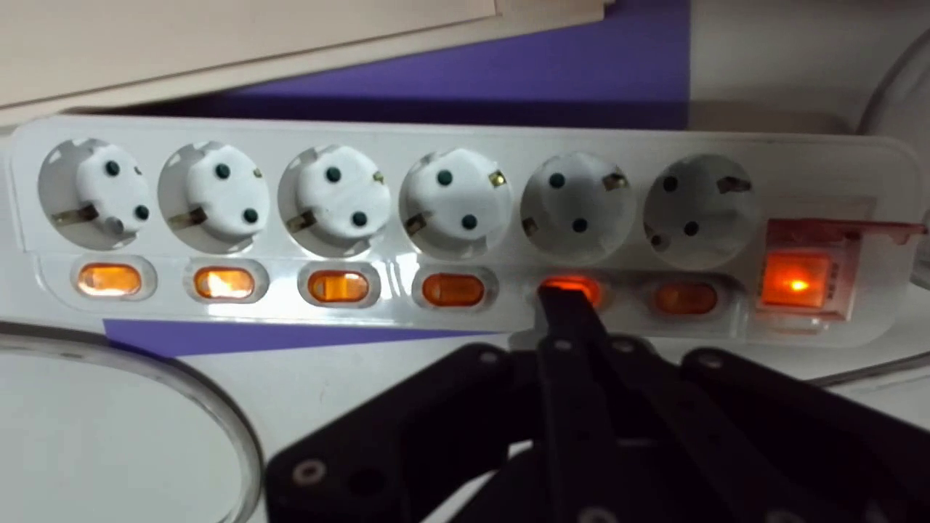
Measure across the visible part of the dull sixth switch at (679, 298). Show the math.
Physical span ≈ 2.3 cm
Edge pixels: (653, 298), (717, 298)
Apparent span = 717 − 653 = 64 px
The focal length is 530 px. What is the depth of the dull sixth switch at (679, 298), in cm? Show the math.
Distance = focal length × physical span ÷ apparent span = 530 × 2.3 ÷ 64 = 19.0 cm
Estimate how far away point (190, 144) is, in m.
0.182
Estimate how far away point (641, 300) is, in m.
0.194
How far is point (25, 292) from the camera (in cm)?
23.8
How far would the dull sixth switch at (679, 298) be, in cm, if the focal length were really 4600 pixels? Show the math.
Distance = focal length × physical span ÷ apparent span = 4600 × 2.3 ÷ 64 = 165.3 cm
